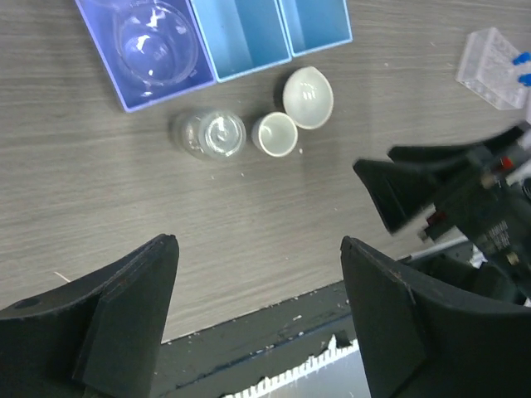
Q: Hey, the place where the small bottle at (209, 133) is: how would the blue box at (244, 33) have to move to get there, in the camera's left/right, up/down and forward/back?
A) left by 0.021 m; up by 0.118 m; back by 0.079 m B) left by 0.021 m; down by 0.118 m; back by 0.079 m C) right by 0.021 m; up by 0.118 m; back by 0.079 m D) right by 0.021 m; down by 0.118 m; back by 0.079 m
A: B) left by 0.021 m; down by 0.118 m; back by 0.079 m
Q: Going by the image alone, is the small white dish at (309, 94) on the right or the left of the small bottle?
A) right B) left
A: A) right
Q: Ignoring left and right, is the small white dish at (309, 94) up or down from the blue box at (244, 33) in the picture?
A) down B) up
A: A) down
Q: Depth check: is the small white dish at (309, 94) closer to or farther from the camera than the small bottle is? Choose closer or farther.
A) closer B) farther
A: B) farther
